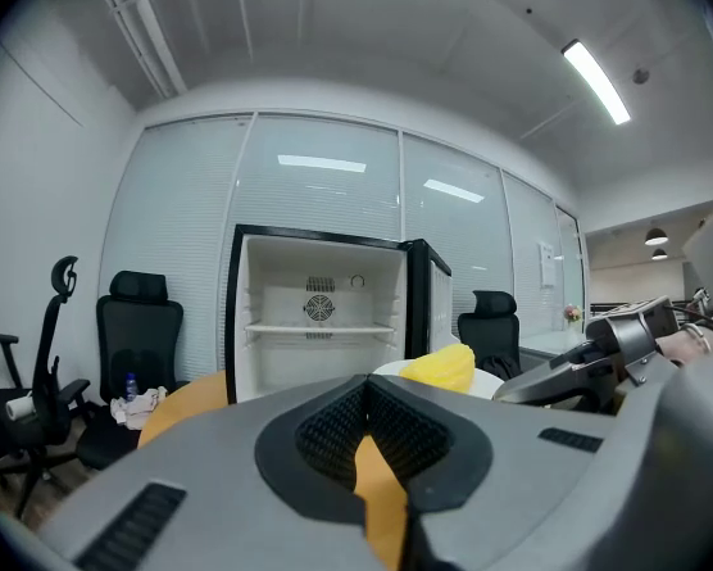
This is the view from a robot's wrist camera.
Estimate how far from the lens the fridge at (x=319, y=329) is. Estimated at 16.4 inches.
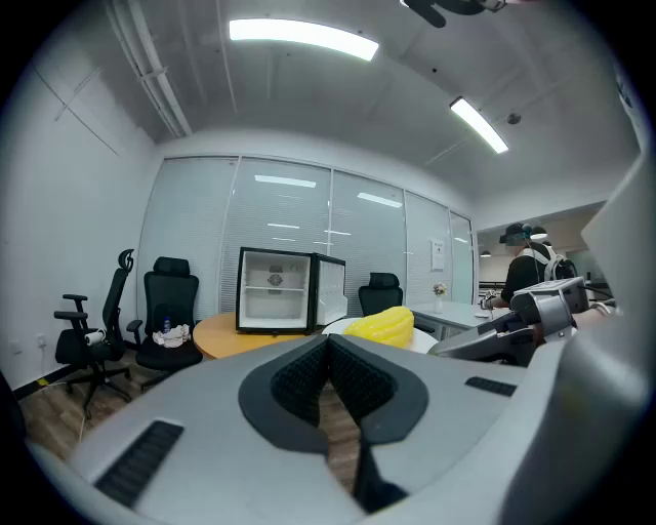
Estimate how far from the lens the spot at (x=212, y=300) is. Estimated at 48.4 inches.
